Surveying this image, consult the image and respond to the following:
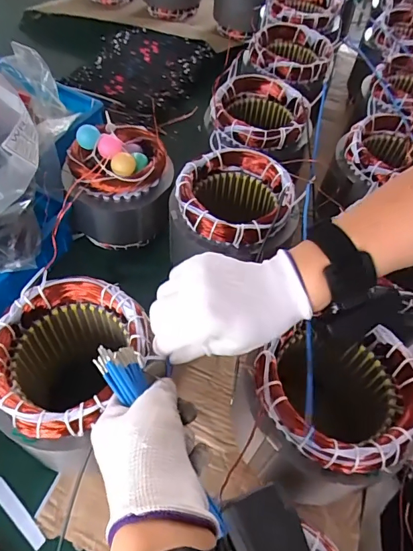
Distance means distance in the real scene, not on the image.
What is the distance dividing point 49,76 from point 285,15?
467 millimetres

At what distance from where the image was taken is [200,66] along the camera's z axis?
890 mm

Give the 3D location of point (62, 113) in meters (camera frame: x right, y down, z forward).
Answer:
(-0.240, -0.270, 0.682)

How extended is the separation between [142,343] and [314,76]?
1.841 feet

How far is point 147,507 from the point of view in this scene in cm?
21.1

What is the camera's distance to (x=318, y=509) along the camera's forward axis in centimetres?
45.4

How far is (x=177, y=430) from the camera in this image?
0.26m

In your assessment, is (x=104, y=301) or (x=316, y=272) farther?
(x=104, y=301)

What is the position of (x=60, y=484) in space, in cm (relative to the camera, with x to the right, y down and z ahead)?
(-15.3, 21.6, 45.3)

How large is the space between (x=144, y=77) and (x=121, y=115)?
5.26 inches

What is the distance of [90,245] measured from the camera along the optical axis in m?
0.62

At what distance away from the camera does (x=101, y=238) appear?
0.59 m

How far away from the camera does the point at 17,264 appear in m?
0.49

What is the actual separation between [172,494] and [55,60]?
1.11 meters

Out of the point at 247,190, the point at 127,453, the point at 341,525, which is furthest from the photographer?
the point at 247,190

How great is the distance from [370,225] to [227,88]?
0.40 metres

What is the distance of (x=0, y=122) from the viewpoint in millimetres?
533

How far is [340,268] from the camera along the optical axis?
12.14 inches

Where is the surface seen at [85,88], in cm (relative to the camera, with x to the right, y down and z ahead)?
(-24.0, -37.0, 80.9)

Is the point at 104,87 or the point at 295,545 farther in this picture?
the point at 104,87

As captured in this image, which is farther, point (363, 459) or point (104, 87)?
point (104, 87)

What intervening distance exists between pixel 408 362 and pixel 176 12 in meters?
1.06

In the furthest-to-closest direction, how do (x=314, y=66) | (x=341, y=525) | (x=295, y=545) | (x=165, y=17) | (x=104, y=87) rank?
(x=165, y=17)
(x=104, y=87)
(x=314, y=66)
(x=341, y=525)
(x=295, y=545)
